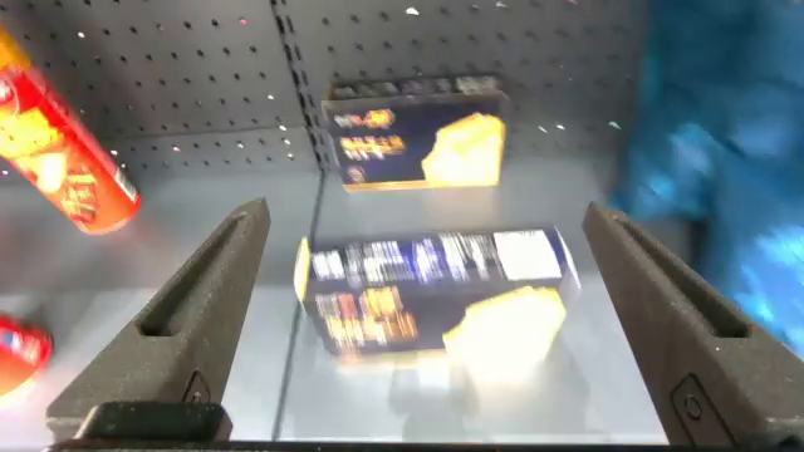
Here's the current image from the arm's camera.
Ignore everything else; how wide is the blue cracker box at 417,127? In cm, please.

11.7 cm.

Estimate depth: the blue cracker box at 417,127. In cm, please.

42.4 cm.

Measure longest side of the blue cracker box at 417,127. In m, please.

0.182 m.

